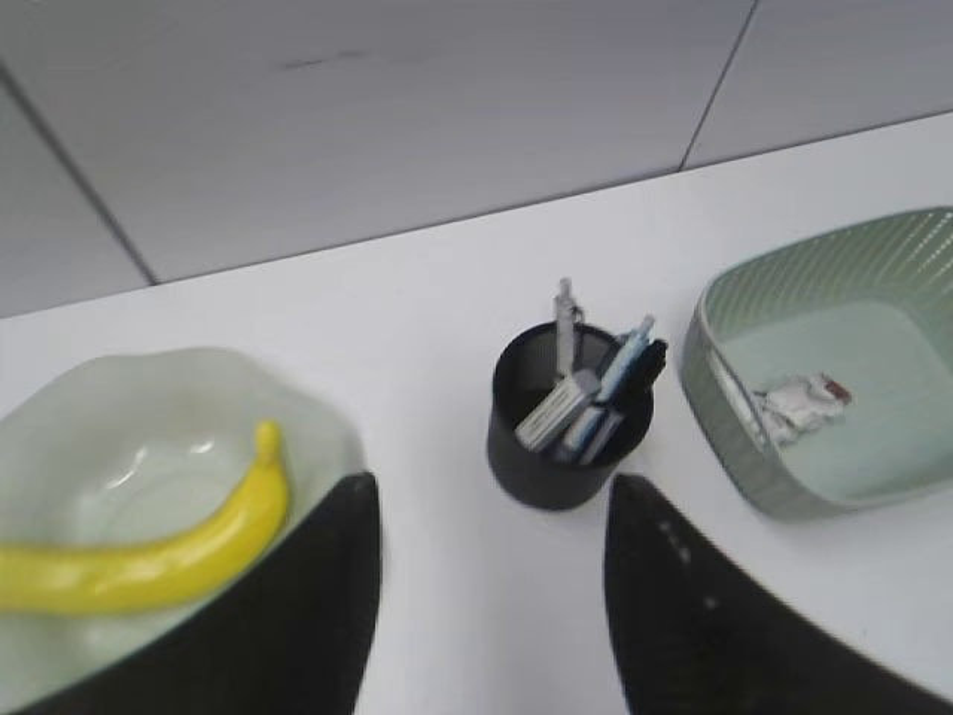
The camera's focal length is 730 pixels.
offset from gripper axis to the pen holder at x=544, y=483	Right: 0.032 metres / down: 0.142 metres.
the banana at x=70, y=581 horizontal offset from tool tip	Left: 0.207 metres.
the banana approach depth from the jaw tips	0.198 metres.
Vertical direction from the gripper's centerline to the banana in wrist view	Down.
